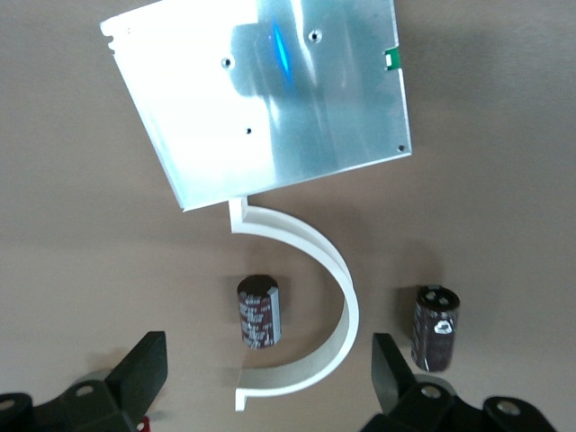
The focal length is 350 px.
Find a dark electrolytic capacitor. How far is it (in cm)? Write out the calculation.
Position in the image: (436, 301)
Opposite edges: (428, 371), (440, 286)
Size in the image = √((440 - 428)² + (371 - 286)²) = 86 px
Real size ≈ 6.7 cm
Distance = focal length · real size / size in the image = 350 · 6.7 / 86 = 27.3 cm
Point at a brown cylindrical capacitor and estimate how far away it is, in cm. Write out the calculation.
Position in the image: (258, 288)
Opposite edges: (256, 274), (263, 348)
Size in the image = √((263 - 256)² + (348 - 274)²) = 74 px
Real size ≈ 5.4 cm
Distance = focal length · real size / size in the image = 350 · 5.4 / 74 = 25.5 cm
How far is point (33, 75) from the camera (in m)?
0.204
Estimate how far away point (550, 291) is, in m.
0.266
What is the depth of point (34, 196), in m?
0.238
